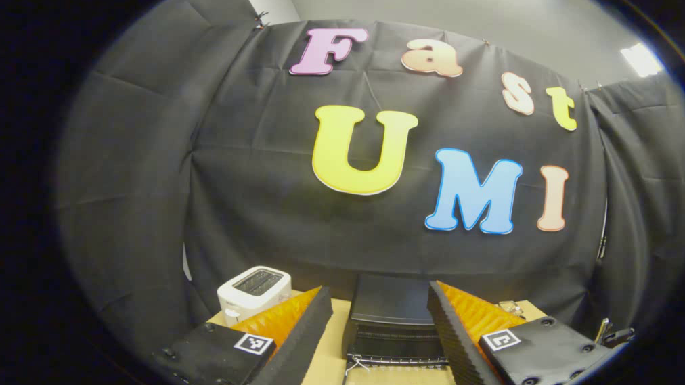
Of point 412,331 and point 473,70, which lies nearer to the camera?
Point 412,331.
How far into the scene is point 476,82, counting from the camera?
Approximately 657 millimeters.
What distance separates point 343,30 from the camera?
Approximately 760 millimeters.
